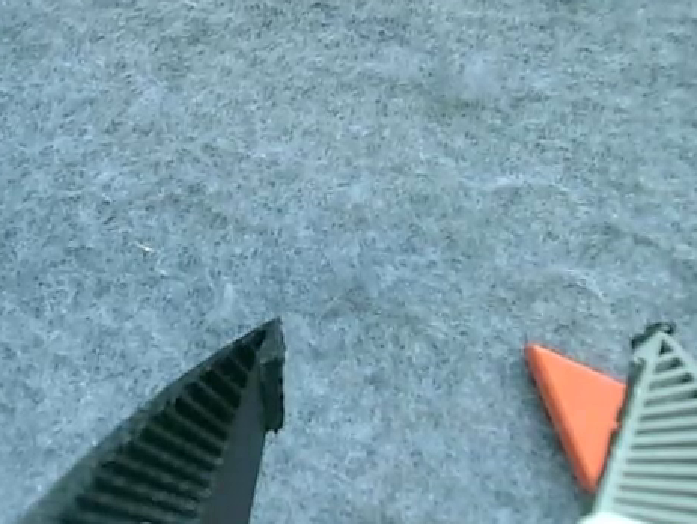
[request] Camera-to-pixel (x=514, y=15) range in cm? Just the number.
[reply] 19.1
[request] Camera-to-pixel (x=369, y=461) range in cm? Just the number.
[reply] 16.6
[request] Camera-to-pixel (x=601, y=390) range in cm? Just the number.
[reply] 15.9
